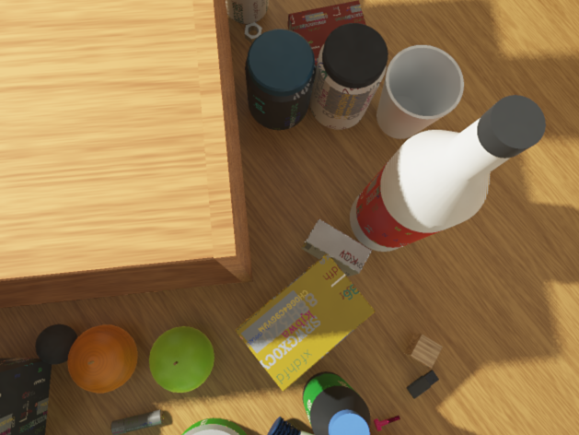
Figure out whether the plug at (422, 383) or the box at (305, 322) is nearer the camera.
The box.
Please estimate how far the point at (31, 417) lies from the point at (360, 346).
336 mm.
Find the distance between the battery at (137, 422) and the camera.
487 mm.
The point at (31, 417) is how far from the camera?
464 mm.
